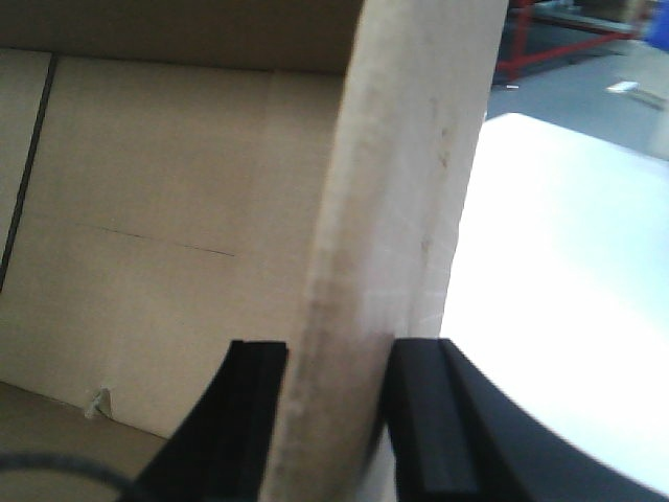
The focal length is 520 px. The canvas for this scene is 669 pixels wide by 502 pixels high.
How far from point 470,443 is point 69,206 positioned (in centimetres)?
39.2

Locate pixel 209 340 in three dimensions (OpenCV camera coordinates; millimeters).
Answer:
(-83, 72, 348)

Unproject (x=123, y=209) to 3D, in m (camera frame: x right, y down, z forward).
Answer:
(-0.154, -0.017, 0.384)

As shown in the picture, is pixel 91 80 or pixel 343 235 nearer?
pixel 343 235

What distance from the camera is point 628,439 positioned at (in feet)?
1.565

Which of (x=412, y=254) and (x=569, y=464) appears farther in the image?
(x=412, y=254)

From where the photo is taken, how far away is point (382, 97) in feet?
0.249

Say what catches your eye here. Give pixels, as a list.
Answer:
- counter [566,261]

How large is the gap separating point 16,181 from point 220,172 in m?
0.178

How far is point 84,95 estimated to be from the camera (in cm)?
40.4

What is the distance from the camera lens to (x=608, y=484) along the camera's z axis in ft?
0.200

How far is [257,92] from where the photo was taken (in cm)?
36.3

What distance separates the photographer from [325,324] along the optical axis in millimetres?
70

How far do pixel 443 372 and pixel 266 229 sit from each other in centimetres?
26.8

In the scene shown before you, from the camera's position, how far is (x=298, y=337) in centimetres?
6.9

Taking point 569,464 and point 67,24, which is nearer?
point 569,464

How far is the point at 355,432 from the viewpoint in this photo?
0.084 metres

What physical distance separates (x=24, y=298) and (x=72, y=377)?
0.252 feet
